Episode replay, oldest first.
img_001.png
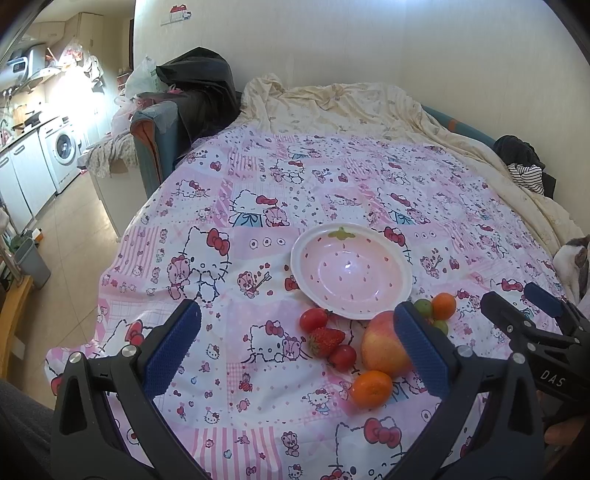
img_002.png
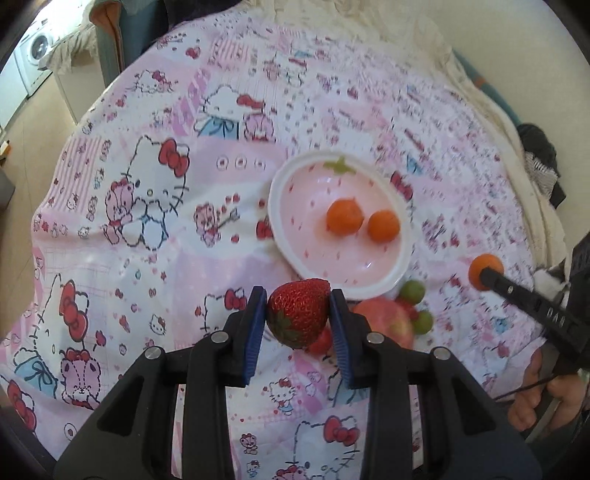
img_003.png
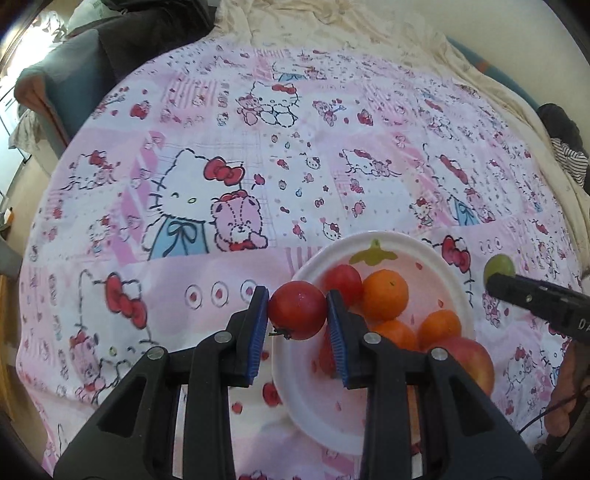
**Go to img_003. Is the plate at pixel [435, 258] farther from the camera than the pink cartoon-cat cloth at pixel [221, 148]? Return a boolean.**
false

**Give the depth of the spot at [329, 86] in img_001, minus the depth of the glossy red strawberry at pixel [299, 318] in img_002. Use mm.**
1147mm

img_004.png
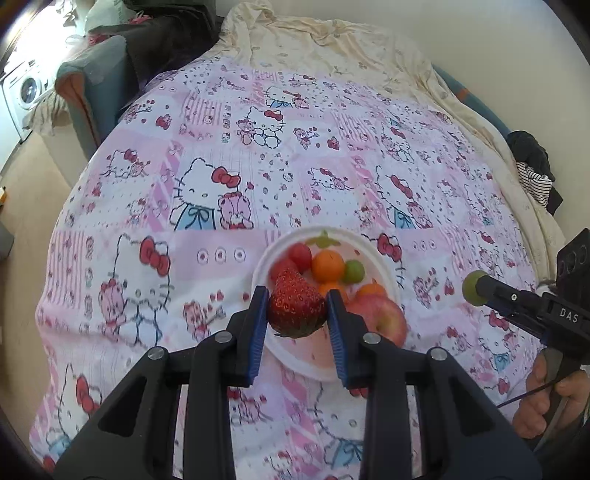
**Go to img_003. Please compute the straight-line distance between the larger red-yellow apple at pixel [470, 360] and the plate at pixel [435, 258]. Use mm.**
115mm

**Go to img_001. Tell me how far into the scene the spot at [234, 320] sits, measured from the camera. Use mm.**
254mm

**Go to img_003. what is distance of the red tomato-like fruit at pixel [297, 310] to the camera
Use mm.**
106mm

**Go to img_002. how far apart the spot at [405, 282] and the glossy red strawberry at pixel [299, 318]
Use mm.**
223mm

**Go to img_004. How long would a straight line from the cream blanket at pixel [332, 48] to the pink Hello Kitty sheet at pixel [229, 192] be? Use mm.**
1128mm

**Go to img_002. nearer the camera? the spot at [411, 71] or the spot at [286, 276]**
the spot at [286, 276]

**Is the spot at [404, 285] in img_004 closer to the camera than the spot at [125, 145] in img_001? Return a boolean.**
true

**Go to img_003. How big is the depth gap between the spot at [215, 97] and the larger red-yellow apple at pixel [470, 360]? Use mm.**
168mm

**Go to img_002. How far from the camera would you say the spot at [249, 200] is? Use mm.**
243mm

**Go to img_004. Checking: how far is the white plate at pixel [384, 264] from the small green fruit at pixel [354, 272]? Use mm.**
53mm

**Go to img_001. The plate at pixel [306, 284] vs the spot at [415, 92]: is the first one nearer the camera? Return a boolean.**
true

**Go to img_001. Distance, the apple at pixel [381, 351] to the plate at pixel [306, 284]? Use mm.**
149mm

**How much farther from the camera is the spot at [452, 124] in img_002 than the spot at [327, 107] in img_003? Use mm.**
215mm

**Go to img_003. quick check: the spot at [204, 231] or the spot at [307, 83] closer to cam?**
the spot at [204, 231]

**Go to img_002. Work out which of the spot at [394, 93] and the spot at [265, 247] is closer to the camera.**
the spot at [265, 247]

